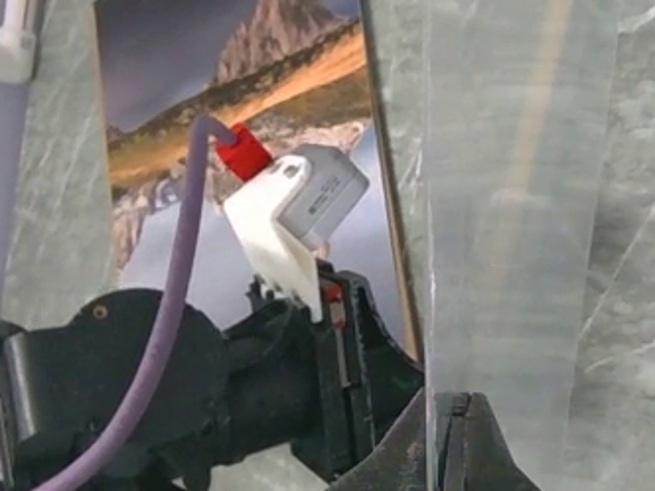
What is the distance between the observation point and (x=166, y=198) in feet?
2.33

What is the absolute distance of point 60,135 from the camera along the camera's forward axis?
0.85 meters

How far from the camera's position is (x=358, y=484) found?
97mm

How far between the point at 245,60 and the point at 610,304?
34.5 cm

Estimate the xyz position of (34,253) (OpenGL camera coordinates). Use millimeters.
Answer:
(-268, -9, -862)

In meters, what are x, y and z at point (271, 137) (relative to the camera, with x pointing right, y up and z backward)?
(-0.036, 0.075, -0.624)

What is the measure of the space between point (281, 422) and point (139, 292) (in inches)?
4.10

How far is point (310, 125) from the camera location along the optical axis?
0.59m

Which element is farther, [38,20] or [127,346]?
[38,20]

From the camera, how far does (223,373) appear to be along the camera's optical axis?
0.31m

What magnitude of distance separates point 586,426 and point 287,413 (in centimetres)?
16.0

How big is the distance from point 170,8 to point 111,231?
19.1 centimetres

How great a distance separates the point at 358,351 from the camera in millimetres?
391

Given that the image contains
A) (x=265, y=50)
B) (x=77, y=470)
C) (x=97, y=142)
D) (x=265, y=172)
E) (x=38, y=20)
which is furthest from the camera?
(x=38, y=20)

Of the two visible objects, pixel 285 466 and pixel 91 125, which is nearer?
pixel 285 466

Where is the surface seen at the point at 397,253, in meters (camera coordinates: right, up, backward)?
(0.044, -0.005, -0.530)

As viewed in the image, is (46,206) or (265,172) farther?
(46,206)

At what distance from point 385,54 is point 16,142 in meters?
0.49

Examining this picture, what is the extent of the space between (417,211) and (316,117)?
11.0cm

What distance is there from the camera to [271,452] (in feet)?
1.98

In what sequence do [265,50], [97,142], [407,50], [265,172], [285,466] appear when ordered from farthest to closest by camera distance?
1. [97,142]
2. [265,50]
3. [285,466]
4. [407,50]
5. [265,172]

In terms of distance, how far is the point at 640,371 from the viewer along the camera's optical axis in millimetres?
411

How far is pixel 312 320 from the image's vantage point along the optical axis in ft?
1.27
